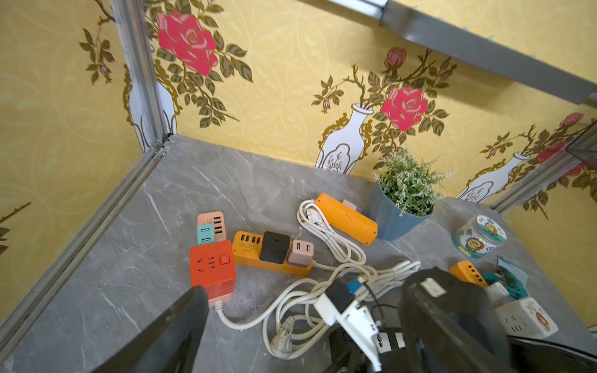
**red cube socket visible? Yes or no?**
yes

**how far is pixel x=415, y=310 from pixel x=542, y=186 in real life
I need it in mm. No need to be exact.**
974 millimetres

**Would you say the orange strip at x=247, y=253 is behind pixel x=136, y=143, depth-wise, from the camera's view? Yes or no?**
no

